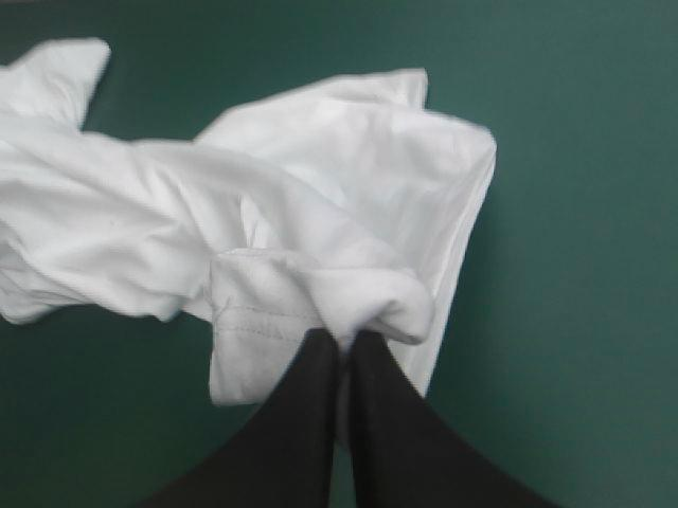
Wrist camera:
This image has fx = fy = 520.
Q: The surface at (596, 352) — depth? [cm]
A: 29.5 cm from the camera.
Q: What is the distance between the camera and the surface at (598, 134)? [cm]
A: Around 32.3 cm.
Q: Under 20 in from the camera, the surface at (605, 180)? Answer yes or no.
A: Yes
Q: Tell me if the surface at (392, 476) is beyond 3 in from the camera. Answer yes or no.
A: No
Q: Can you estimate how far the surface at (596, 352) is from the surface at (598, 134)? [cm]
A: I'd say 13.1 cm.
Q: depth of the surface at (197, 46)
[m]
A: Roughly 0.423 m.
